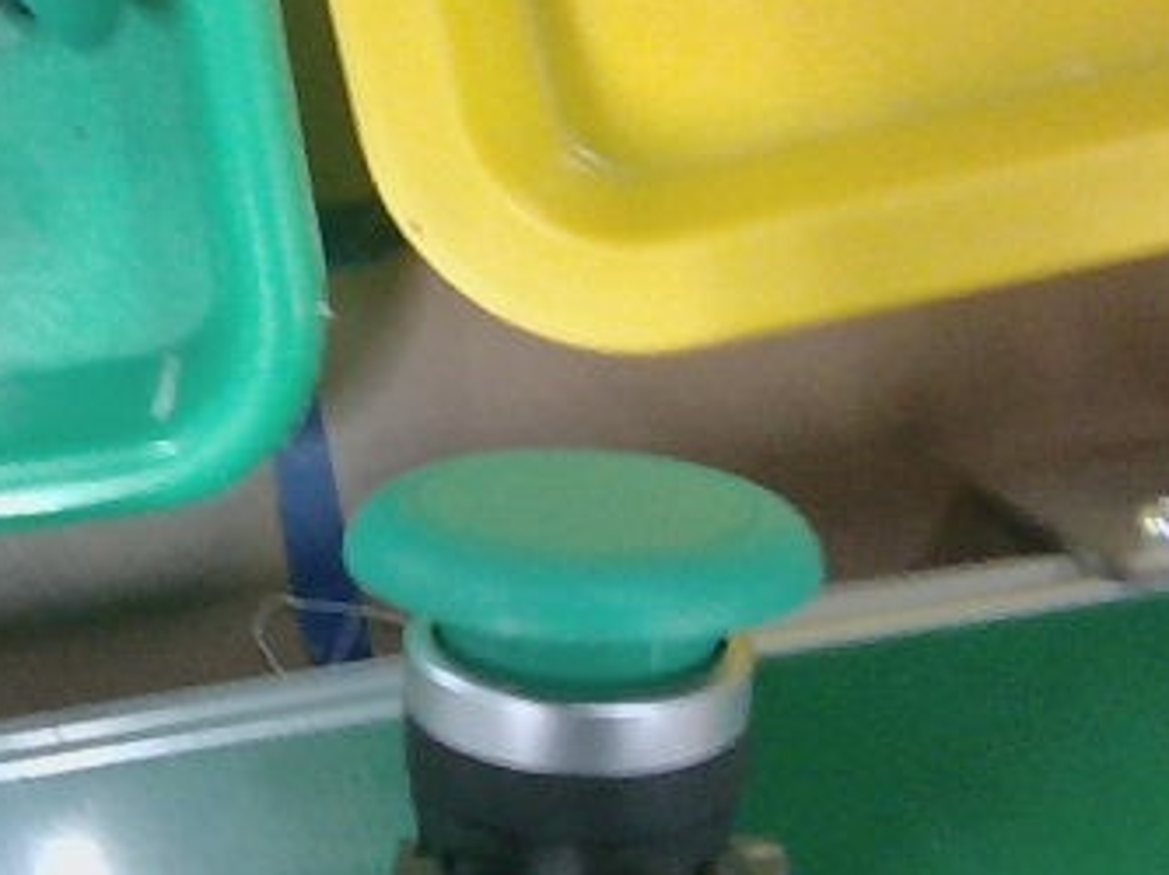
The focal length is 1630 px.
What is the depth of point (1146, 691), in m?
0.17
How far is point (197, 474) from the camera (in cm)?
23.1
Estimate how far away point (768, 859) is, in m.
0.15
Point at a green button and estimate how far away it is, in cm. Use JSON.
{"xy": [561, 568], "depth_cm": 12.6}
